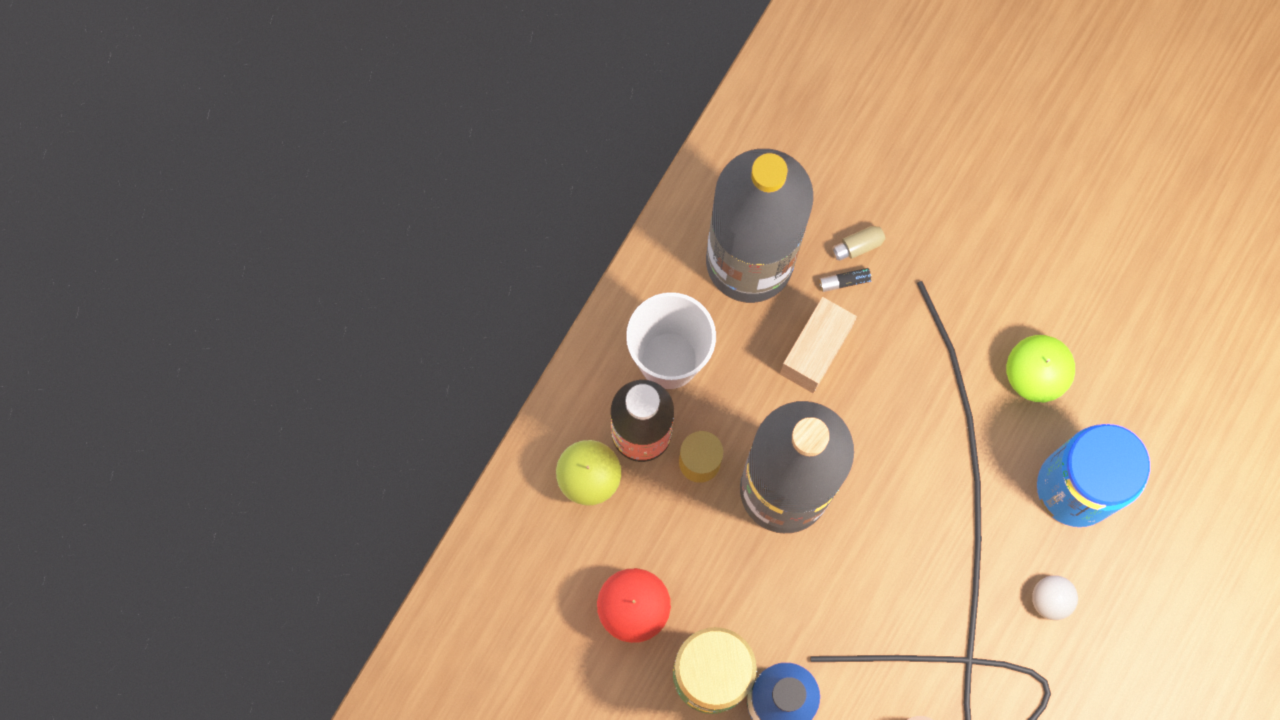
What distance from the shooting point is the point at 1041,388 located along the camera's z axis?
207.8 centimetres

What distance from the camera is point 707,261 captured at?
6.996ft

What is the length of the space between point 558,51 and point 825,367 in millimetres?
1035

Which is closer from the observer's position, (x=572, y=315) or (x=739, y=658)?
(x=739, y=658)

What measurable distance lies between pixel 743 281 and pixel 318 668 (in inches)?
40.07

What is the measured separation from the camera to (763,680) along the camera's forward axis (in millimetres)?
1968

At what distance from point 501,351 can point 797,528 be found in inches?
35.51

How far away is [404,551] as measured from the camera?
2835mm

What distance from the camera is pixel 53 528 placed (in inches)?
111.76

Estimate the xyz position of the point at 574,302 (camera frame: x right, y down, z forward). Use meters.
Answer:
(-0.088, -0.077, 2.903)

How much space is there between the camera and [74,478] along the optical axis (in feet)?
9.358

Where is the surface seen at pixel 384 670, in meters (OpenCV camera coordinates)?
(-0.244, 0.297, 2.073)

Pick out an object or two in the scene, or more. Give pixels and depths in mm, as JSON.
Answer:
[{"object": "bottle", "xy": [784, 694], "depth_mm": 1931}]

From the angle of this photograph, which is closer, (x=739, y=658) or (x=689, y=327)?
(x=739, y=658)

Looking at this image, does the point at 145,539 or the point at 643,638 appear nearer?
the point at 643,638

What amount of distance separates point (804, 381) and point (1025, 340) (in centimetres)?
21.7

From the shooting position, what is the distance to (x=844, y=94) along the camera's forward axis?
219.1cm

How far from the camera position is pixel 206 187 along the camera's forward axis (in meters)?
2.933
